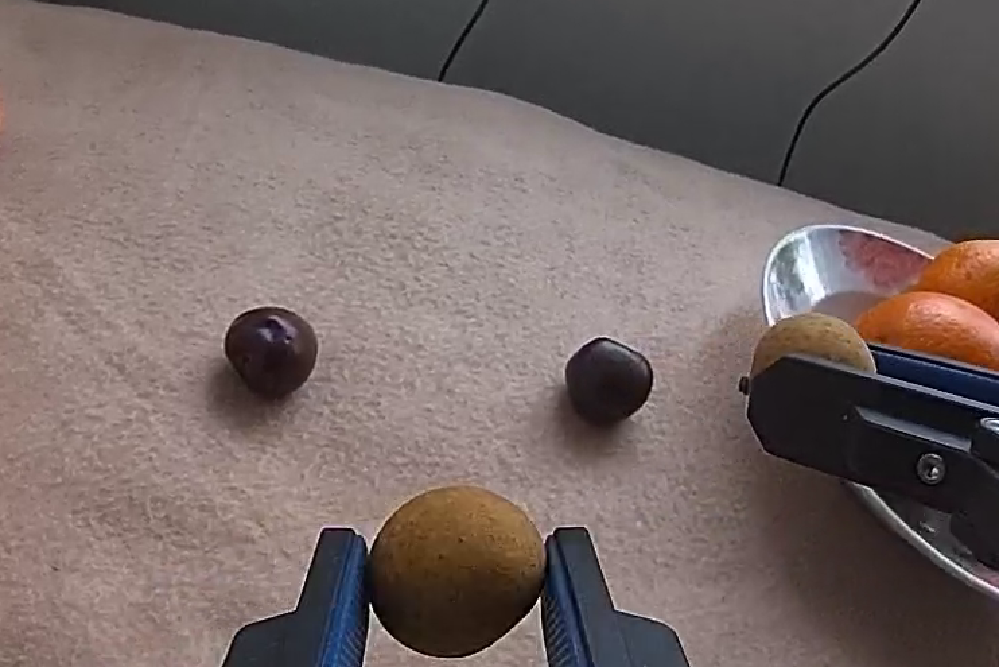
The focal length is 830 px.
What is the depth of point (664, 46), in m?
0.476
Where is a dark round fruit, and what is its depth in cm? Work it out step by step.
Location: (265, 346)
Opposite edges: (238, 315), (305, 382)
Apparent size = sqrt((305 - 238)**2 + (382 - 315)**2) = 95 px
Real size ~ 2.4 cm
Distance = focal length * real size / apparent size = 830 * 2.4 / 95 = 21.0 cm
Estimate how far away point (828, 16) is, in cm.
45.8
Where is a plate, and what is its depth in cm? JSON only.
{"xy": [825, 267], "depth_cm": 29.5}
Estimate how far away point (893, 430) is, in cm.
12.0
